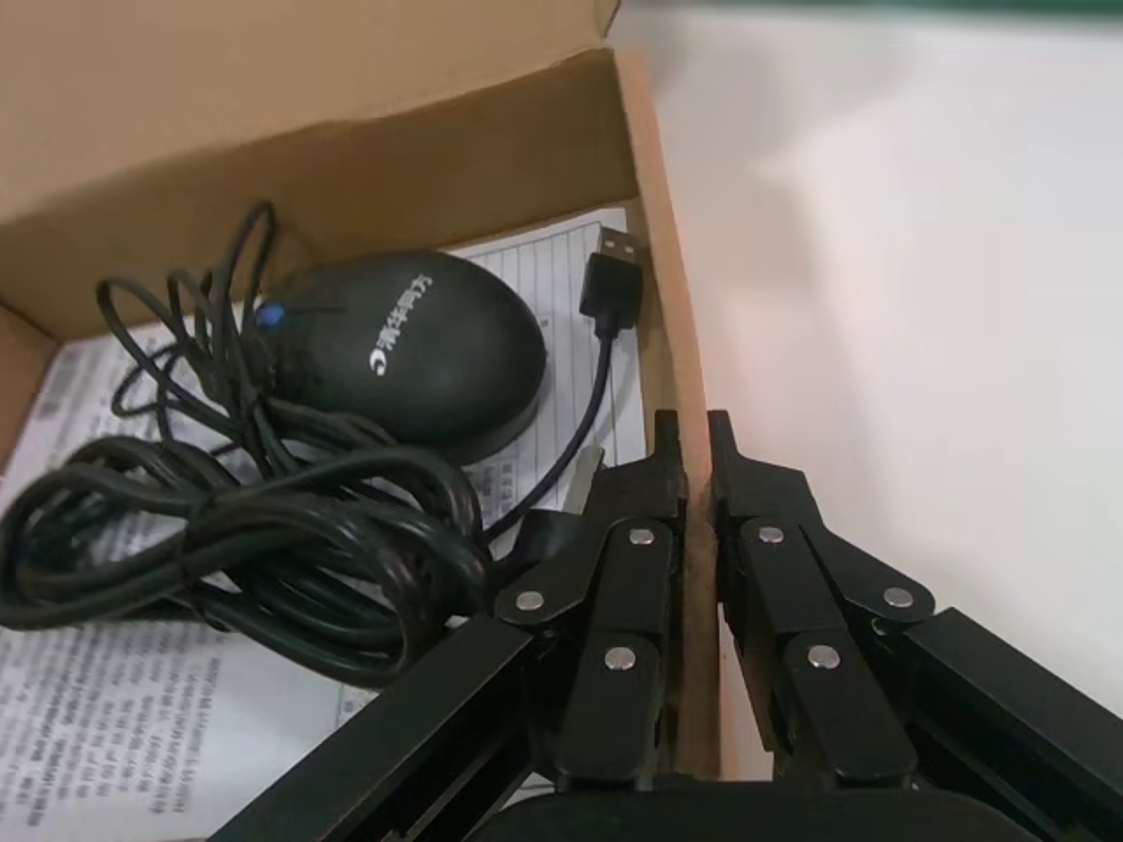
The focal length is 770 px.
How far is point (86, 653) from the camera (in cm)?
20.4
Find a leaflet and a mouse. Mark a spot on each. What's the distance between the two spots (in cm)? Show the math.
Leaflet: pixel (95, 718), depth ~ 19.5 cm
Mouse: pixel (404, 351), depth ~ 18.8 cm
Offset across the image ~ 12.4 cm
Depth offset = 19.5 - 18.8 = 0.7 cm
Distance = sqrt(offset across the image**2 + depth offset**2) = sqrt(12.4**2 + 0.7**2) = 12.4 cm
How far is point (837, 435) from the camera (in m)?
0.204
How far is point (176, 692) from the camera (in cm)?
19.4
